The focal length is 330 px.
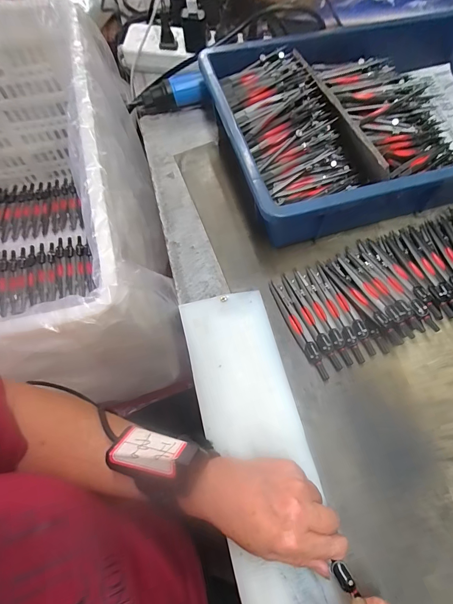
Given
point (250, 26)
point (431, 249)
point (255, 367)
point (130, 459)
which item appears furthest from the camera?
point (250, 26)

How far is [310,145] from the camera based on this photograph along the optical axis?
0.426 metres

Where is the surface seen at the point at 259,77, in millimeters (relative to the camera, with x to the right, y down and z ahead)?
(51, -282, 463)

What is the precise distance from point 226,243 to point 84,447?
0.896 ft

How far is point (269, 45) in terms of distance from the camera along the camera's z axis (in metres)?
0.484

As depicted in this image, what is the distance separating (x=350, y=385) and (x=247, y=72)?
1.395 ft

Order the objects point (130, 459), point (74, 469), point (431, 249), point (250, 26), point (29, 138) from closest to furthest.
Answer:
point (130, 459), point (74, 469), point (431, 249), point (250, 26), point (29, 138)

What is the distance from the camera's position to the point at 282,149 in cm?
42.9

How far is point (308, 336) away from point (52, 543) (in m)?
0.271

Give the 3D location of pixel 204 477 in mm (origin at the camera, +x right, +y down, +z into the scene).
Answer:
(-16, 146, 257)

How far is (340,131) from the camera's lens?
1.392 ft

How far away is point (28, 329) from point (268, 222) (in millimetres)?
242

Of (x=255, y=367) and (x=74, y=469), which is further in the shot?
(x=255, y=367)

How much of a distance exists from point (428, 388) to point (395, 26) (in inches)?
20.87

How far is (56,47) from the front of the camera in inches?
21.43

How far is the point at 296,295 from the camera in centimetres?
37.7

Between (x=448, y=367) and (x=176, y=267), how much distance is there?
1.100ft

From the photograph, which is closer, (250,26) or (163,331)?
(163,331)

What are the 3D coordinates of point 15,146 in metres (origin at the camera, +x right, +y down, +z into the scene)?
(-0.349, -0.255, 0.658)

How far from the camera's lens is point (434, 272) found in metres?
0.364

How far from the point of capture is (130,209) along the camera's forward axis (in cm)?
41.1

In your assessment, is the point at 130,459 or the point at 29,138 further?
the point at 29,138

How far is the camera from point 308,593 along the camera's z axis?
23.8 centimetres
